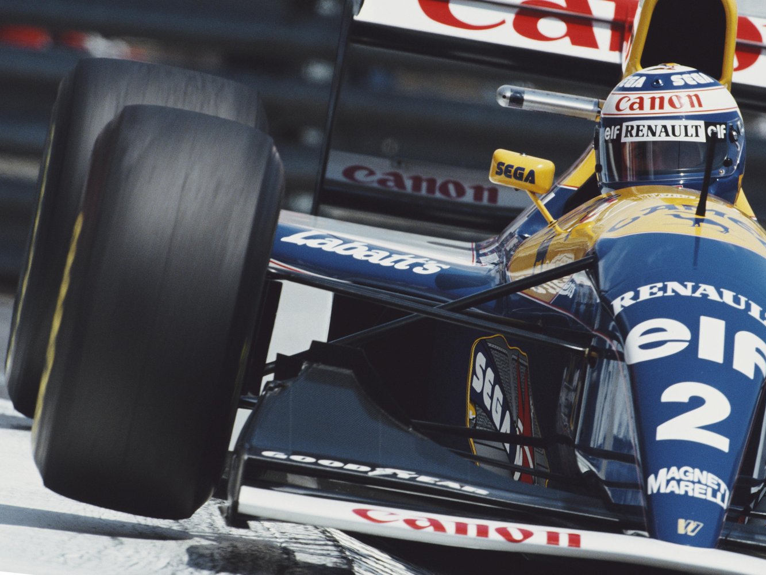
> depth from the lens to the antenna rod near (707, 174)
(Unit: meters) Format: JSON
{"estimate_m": 2.413}
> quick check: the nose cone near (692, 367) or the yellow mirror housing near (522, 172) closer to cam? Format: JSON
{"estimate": "nose cone"}
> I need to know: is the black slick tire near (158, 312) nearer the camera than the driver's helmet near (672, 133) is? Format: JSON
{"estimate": true}
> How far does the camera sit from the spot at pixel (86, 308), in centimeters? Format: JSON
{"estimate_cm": 203.4}
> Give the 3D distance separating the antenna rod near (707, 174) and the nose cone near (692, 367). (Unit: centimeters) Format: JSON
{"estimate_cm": 39.8}
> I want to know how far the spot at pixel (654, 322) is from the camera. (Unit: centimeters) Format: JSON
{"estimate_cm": 222.9}
